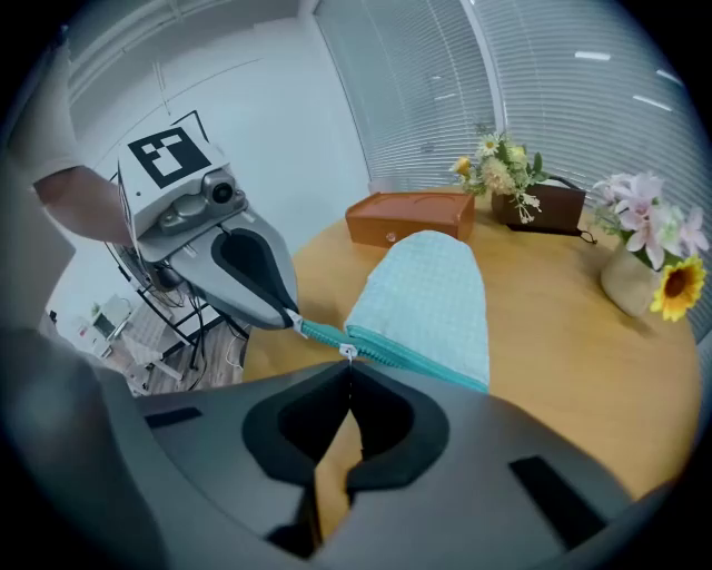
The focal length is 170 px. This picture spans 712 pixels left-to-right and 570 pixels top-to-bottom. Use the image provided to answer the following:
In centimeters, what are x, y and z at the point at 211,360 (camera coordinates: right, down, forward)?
(-139.5, 76.1, 125.6)

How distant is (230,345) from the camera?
1.343 m

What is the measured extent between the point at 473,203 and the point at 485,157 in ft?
0.313

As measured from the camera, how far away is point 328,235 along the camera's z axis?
1.680 ft

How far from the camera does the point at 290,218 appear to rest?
1533mm

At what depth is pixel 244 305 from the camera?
0.351 feet

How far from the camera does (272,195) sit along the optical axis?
134.6cm

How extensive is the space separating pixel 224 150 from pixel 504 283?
6.171ft

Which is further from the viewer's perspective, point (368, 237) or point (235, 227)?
point (368, 237)

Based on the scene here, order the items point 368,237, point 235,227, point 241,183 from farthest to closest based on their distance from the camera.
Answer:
1. point 241,183
2. point 368,237
3. point 235,227

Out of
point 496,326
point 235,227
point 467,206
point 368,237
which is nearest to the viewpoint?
point 235,227

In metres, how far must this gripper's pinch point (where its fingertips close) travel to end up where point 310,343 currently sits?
0.132

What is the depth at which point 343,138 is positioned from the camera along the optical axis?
1308 mm

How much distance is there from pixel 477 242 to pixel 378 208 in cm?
22.0

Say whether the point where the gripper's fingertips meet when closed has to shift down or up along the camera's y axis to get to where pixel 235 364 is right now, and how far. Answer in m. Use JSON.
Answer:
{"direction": "down", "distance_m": 0.643}

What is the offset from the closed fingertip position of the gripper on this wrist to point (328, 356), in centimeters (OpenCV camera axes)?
(-2.6, 4.1, 9.3)

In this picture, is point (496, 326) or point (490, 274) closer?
point (496, 326)

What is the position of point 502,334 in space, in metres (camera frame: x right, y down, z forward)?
(0.168, 0.060, 0.151)

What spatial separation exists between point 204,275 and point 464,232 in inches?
13.95

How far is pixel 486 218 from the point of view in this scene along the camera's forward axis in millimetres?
342

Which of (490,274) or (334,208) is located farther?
(334,208)

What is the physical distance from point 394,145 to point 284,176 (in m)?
0.977

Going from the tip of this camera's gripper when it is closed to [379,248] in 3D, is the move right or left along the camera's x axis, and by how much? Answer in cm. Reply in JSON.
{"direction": "right", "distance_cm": 6.1}

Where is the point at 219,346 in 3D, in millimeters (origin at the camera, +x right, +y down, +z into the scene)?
(-1371, 656, 1370)

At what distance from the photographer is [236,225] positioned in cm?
12.7

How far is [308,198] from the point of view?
150.3cm

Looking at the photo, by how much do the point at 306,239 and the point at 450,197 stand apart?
5.274 ft
